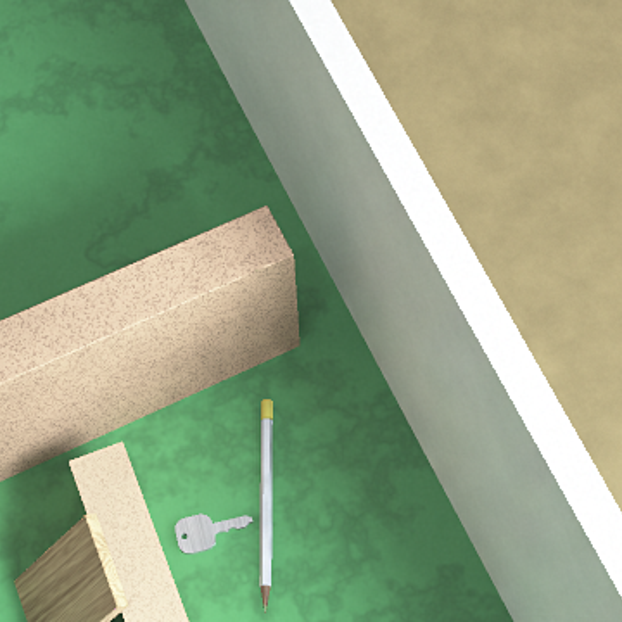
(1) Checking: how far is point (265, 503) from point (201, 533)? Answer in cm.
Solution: 4.3 centimeters.
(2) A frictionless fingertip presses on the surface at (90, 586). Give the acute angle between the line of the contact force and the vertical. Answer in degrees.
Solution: 51°.
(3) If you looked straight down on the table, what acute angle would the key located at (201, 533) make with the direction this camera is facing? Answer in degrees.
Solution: 79°.
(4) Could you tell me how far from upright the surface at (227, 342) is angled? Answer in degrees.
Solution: 0°.
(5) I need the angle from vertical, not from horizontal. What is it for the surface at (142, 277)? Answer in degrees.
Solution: 90°.
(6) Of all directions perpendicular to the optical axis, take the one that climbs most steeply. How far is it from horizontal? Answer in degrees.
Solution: 24°.
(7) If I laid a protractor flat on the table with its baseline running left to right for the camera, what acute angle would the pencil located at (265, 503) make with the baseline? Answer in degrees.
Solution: 90°.
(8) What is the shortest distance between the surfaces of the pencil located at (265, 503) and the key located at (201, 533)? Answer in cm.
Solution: 0.5 centimeters.
